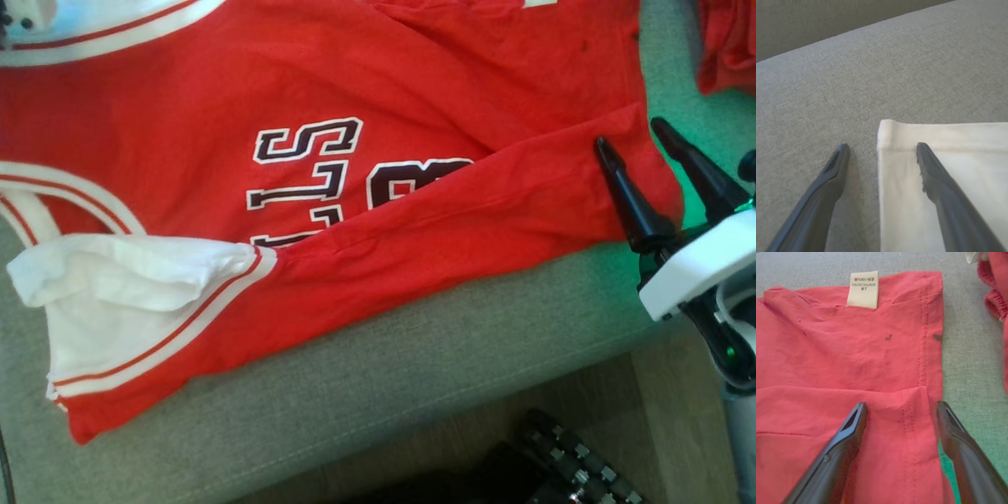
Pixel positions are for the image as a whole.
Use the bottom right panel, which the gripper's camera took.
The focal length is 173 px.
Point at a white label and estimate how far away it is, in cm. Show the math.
Location: (863, 288)
Endpoints: (850, 287), (878, 290)
Apparent span = √((878 - 850)² + (290 - 287)²) = 28 px
Physical span ≈ 2.6 cm
Distance = focal length × physical span / apparent span = 173 × 2.6 / 28 = 16.1 cm
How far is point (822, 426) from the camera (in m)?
0.104
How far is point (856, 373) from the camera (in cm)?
12.3
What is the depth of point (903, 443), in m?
0.099
